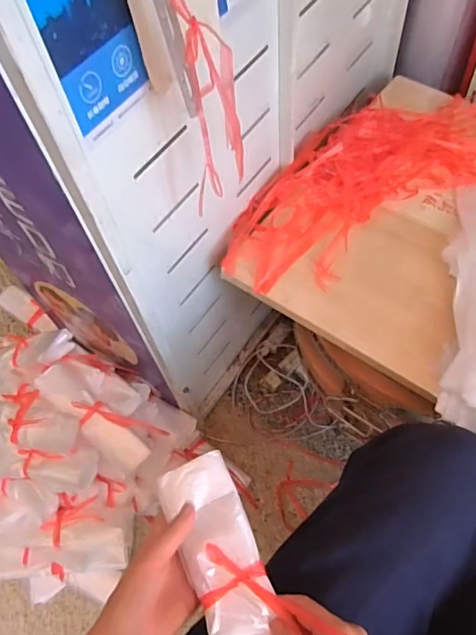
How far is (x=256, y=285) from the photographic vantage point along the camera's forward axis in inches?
27.21

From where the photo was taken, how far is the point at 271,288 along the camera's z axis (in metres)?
0.690

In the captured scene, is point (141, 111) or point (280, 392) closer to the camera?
point (141, 111)

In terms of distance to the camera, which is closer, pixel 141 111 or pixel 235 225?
pixel 141 111

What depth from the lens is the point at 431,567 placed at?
1.399 feet

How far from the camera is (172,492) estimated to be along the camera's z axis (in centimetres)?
45.9

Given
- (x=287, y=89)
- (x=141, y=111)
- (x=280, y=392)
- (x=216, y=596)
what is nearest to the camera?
(x=216, y=596)

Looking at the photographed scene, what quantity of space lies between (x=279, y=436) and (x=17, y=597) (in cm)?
56.4

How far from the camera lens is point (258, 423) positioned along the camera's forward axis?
38.75 inches

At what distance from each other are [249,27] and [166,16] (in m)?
0.219

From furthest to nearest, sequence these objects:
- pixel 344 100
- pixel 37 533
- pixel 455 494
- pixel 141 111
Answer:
pixel 344 100
pixel 37 533
pixel 141 111
pixel 455 494

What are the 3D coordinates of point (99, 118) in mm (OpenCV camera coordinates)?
(-119, -168, 458)

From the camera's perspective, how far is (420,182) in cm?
76.1

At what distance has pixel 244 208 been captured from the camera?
75.2 centimetres

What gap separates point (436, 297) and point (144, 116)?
411mm

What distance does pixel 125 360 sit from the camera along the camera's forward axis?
0.838 m

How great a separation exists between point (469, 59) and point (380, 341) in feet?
1.894

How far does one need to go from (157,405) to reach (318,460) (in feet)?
1.119

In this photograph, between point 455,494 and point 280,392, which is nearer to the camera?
point 455,494

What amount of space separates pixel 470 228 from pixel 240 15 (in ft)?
1.285

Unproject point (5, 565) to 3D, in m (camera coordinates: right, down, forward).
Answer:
(-0.407, 0.440, 0.821)

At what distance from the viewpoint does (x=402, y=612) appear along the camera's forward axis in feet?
1.336

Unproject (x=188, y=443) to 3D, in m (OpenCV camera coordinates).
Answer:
(-0.094, 0.246, 0.907)
